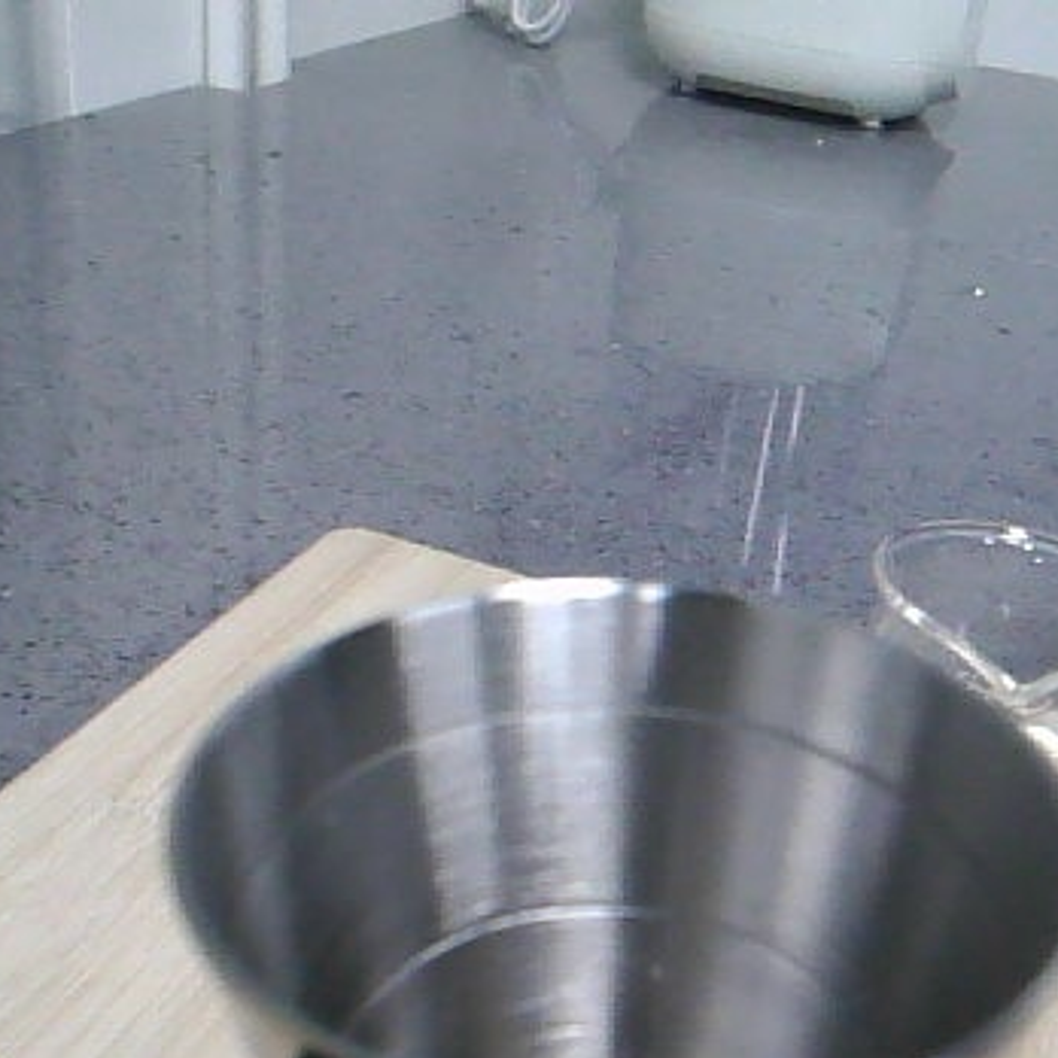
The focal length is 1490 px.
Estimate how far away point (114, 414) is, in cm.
44.4
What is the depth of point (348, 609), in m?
0.333
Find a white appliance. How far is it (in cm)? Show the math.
Position in the image: (858, 59)
Edge pixels: (664, 60), (971, 60)
Size in pixels = 971 - 664 = 307 px
Actual size ≈ 18.9 cm
Distance from the camera = focal length · actual size / size in pixels = 1490 · 18.9 / 307 = 91.7 cm
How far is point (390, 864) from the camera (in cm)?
9.4
